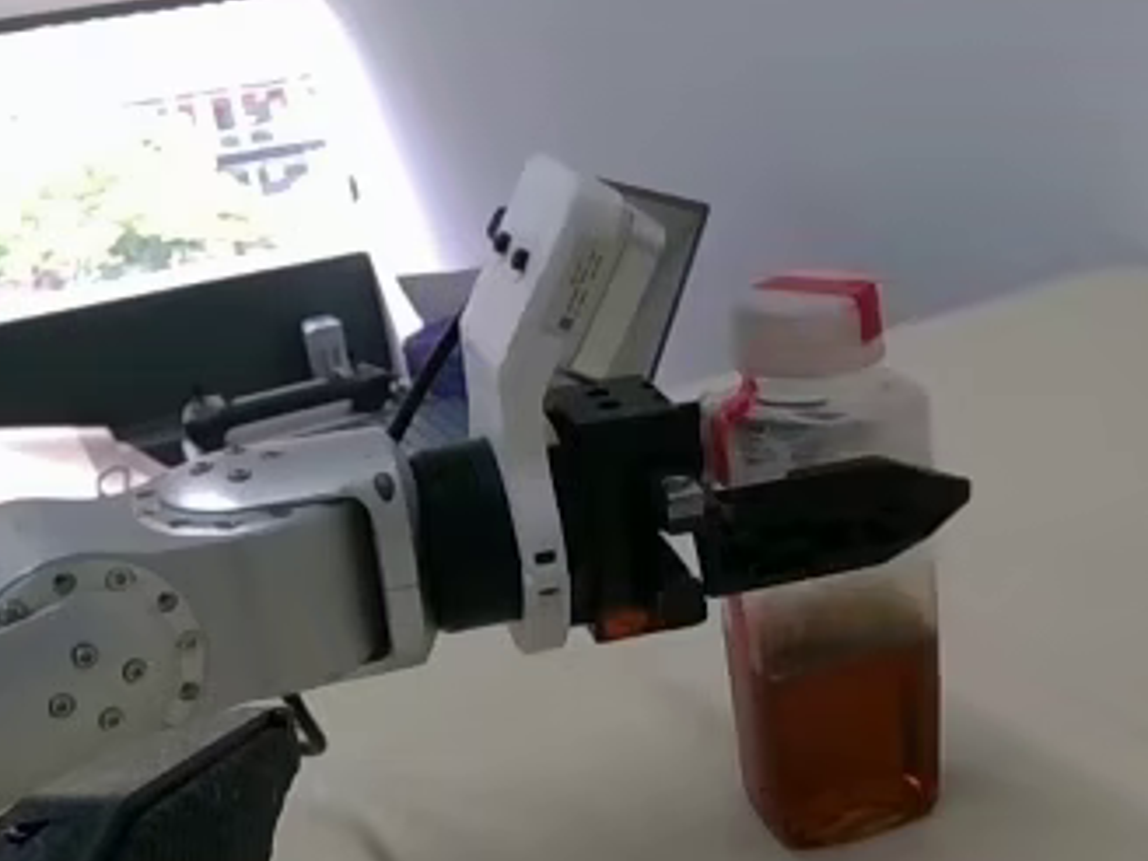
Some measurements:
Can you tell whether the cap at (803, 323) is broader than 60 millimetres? no
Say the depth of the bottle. 380 millimetres
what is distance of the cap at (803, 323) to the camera 351 millimetres
